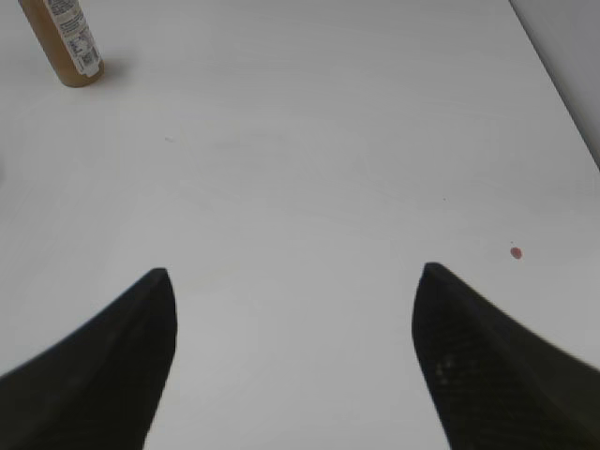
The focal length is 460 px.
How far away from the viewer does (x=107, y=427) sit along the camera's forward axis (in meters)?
0.080

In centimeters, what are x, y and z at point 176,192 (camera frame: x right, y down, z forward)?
(-11.3, -1.4, 41.7)

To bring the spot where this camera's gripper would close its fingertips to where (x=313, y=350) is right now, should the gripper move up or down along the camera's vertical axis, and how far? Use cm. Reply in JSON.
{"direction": "down", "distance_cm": 7.6}

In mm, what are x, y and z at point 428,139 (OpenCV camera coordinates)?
(123, -67, 448)

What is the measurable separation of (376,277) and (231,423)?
0.484ft

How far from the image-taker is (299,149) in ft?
1.456

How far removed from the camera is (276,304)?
0.351 meters

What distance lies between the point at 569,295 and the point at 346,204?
0.606 feet

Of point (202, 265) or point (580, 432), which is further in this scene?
point (202, 265)

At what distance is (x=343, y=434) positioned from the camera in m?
0.298

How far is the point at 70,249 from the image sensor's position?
1.259 ft

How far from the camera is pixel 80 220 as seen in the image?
401mm

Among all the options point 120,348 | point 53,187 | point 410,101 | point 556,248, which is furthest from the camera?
point 410,101

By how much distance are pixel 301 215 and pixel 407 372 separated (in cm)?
15.3

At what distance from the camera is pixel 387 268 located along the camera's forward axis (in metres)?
0.366

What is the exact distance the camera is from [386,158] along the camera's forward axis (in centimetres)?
43.5

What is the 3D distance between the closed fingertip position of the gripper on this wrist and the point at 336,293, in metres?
0.239

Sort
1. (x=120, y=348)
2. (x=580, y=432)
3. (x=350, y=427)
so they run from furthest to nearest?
1. (x=350, y=427)
2. (x=120, y=348)
3. (x=580, y=432)

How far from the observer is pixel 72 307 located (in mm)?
353

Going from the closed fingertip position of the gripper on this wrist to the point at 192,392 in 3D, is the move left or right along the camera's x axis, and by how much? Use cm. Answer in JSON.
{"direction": "left", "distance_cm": 7.3}

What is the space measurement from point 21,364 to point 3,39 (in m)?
0.423

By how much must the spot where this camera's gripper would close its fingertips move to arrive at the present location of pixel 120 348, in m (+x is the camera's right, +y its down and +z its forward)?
(-0.033, 0.001, -0.035)

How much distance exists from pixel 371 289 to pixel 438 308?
0.841 ft

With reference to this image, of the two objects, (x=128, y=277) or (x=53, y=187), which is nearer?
(x=128, y=277)

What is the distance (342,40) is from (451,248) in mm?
295

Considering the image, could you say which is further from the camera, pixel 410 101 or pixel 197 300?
pixel 410 101

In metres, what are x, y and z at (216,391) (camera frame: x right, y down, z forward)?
(-0.059, 0.125, 0.315)
